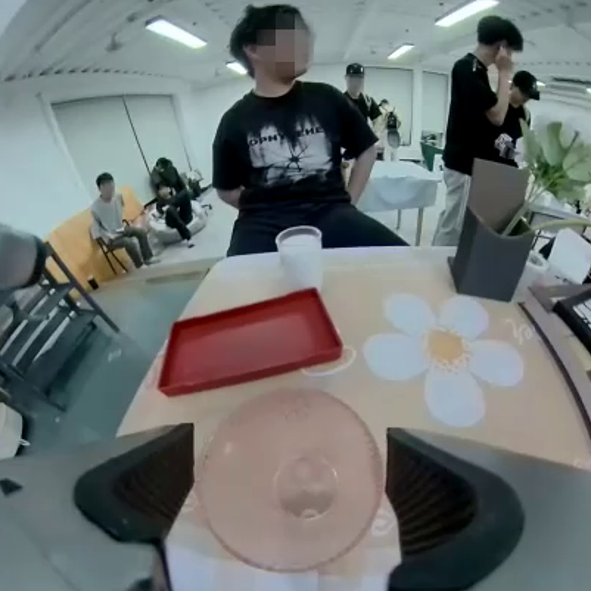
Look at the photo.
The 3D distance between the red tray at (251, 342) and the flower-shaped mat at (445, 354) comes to 21.1 cm.
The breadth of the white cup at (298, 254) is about 4.9 cm.
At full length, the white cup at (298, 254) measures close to 8.0 cm.
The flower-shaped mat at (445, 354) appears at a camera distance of 19.9 cm.
